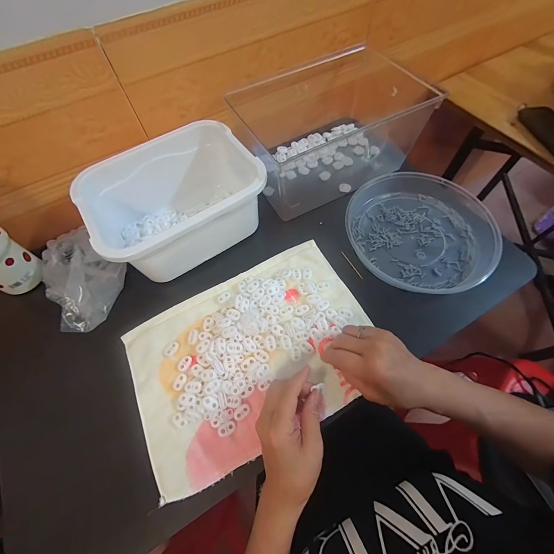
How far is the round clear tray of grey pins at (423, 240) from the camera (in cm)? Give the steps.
Edges: (346, 233), (501, 233)
Physical size ≈ 25.7 cm
Size in pixels = 501 - 346 = 155 px
Focal length ≈ 270 px
Depth = focal length · physical size / size in pixels = 270 · 25.7 / 155 = 44.8 cm
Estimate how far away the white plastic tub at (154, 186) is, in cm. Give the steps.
Edges: (89, 241), (263, 164)
Physical size ≈ 31.1 cm
Size in pixels = √((263 - 89)² + (241 - 164)²) = 190 px
Depth = focal length · physical size / size in pixels = 270 · 31.1 / 190 = 44.2 cm
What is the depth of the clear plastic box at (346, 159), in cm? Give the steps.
Edges: (262, 162), (441, 91)
Physical size ≈ 36.6 cm
Size in pixels = √((441 - 262)² + (162 - 91)²) = 193 px
Depth = focal length · physical size / size in pixels = 270 · 36.6 / 193 = 51.2 cm
